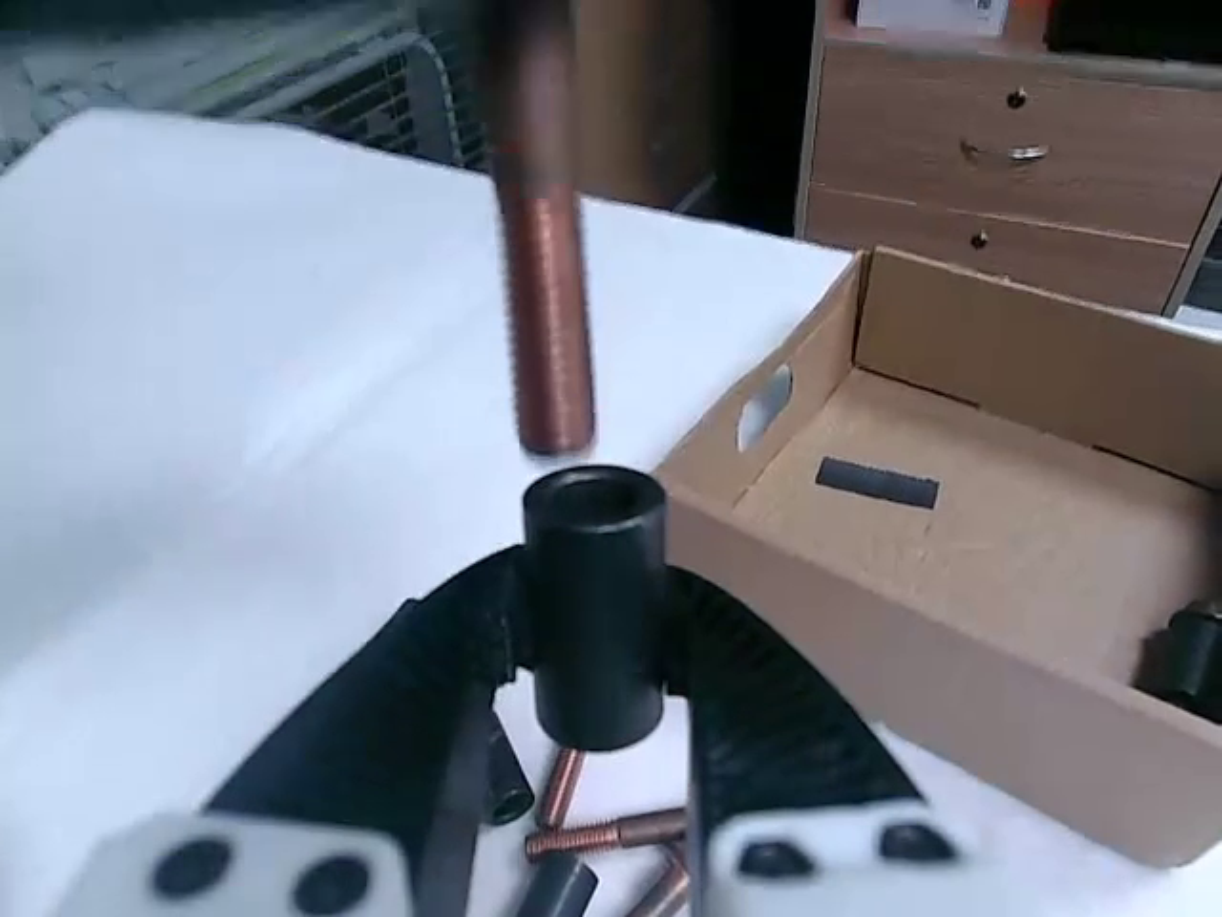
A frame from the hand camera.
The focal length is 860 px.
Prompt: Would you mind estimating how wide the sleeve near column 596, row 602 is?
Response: 2.0 cm.

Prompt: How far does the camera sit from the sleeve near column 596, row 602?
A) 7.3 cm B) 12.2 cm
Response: B) 12.2 cm

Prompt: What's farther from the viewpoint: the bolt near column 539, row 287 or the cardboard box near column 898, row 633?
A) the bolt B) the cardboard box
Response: B) the cardboard box

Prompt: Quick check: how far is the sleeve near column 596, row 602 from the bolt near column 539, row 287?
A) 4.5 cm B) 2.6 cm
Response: A) 4.5 cm

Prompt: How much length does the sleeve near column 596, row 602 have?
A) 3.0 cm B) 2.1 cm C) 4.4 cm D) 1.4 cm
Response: C) 4.4 cm

